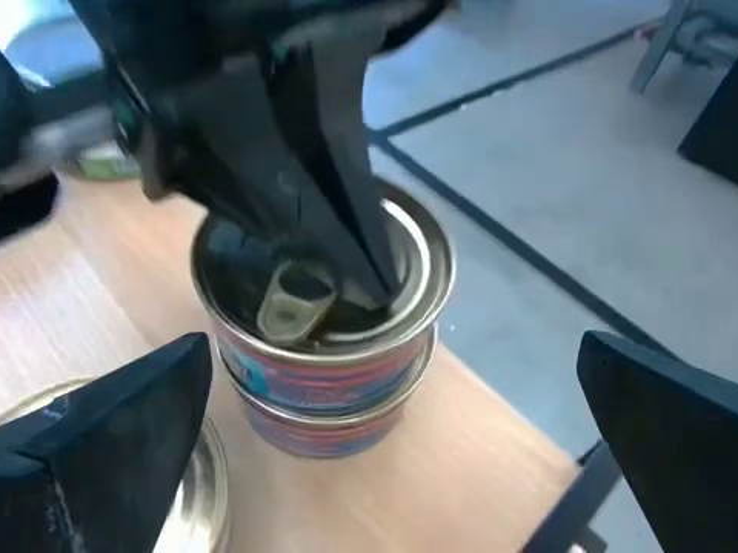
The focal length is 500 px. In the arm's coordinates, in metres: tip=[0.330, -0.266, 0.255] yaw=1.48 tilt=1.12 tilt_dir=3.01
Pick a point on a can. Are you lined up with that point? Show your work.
Can: at (197, 523)
Going straight down, the gripper lands at: (368, 520)
Error right in the image ≈ -0.062 m
Error up in the image ≈ -0.004 m
Image right, in the arm's axes = (cos(yaw), sin(yaw)) = (cos(1.48), sin(1.48)) = (0.091, 0.996)
Image up, in the arm's axes = (-sin(yaw), cos(yaw)) = (-0.996, 0.091)
Move = error right × image right + error up × image up = -0.062 × (0.091, 0.996) + (-0.004) × (-0.996, 0.091) = (-0.002, -0.062) m
Goal = tip + move = (0.330, -0.266) + (-0.002, -0.062) = (0.328, -0.328) m
Distance to move = √((-0.002)² + (-0.062)²) = 0.062 m
Lined up (within 0.02 m)? 0.062 ≥ 0.02, so no
